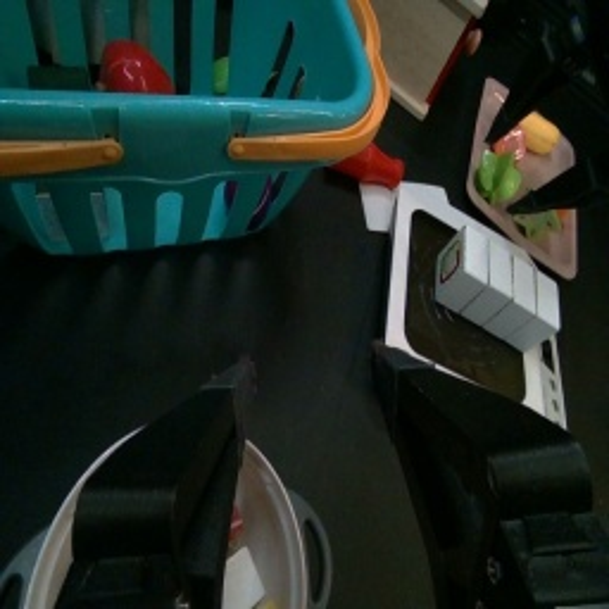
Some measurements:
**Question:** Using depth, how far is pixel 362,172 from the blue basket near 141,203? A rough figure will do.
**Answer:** about 22 cm

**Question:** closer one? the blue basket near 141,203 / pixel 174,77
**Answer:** the blue basket near 141,203

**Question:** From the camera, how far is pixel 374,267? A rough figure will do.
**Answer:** about 35 cm

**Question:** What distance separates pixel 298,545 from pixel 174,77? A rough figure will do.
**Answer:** about 31 cm

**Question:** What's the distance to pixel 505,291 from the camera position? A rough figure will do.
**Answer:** about 32 cm

